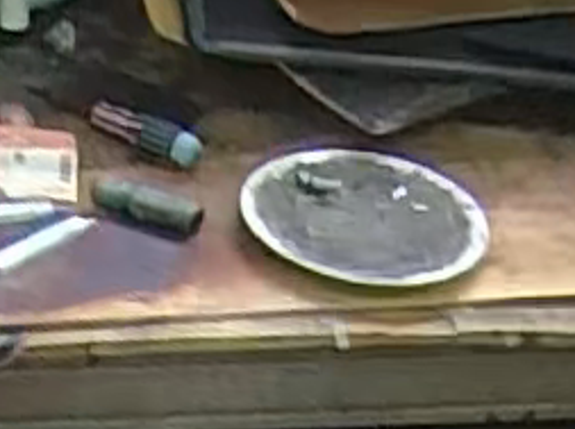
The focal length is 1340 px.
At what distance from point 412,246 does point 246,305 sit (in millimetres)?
133

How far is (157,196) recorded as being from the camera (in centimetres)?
93.5

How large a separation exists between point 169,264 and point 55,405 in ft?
0.396

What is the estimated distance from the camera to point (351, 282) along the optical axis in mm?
888

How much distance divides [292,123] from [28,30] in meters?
0.252

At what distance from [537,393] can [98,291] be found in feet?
1.021

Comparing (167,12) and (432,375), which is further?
(167,12)

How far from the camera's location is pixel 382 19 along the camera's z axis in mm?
1043

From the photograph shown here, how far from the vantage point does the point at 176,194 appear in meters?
0.939

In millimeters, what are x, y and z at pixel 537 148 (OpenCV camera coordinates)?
(194, -51, 1067)

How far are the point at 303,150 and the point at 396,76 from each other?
0.325 feet

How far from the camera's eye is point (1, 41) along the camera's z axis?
108.5 cm

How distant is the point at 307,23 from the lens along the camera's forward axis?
1.078 metres

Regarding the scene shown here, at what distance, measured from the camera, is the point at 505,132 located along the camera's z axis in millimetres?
1061

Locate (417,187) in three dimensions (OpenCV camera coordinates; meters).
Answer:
(0.094, -0.020, 0.990)

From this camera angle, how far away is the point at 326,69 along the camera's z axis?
3.381 ft

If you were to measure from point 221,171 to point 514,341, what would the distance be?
0.240 m

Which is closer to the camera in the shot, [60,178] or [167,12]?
[60,178]

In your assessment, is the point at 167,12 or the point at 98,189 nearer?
the point at 98,189

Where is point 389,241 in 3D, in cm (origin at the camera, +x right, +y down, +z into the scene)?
(7.0, 1.9, 93.1)

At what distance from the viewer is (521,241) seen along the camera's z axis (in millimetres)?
959
